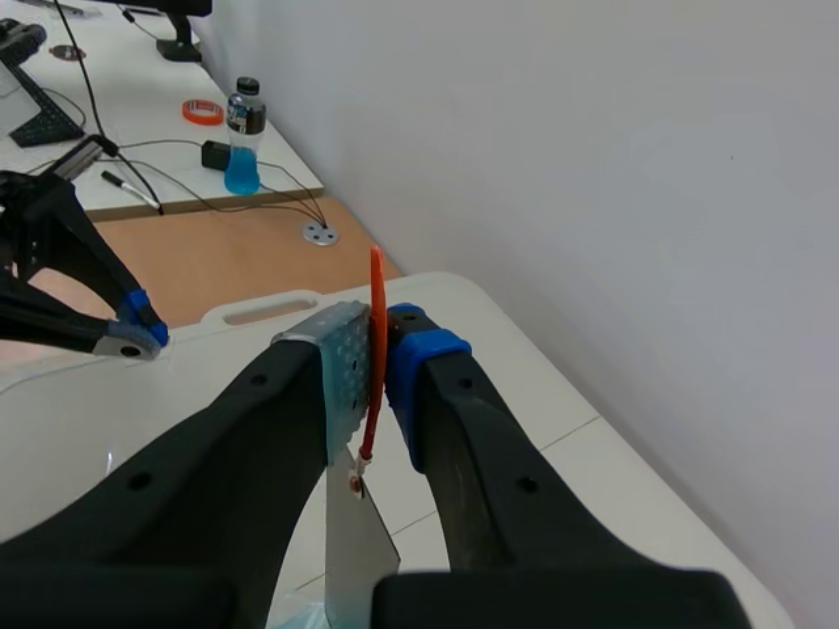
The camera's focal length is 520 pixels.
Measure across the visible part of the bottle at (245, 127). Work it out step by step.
Real size ~ 22.8 cm
Opposite edges: (243, 194), (247, 78)
Size in pixels = sqrt((247 - 243)**2 + (194 - 78)**2) = 116 px
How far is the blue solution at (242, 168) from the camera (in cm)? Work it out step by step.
Real size ~ 9.3 cm
Opposite edges: (242, 147), (242, 194)
Size in pixels = 194 - 147 = 47 px
Depth = focal length * real size / size in pixels = 520 * 9.3 / 47 = 102.9 cm
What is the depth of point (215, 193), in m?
1.01
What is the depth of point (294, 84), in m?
1.17
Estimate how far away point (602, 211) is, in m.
0.65
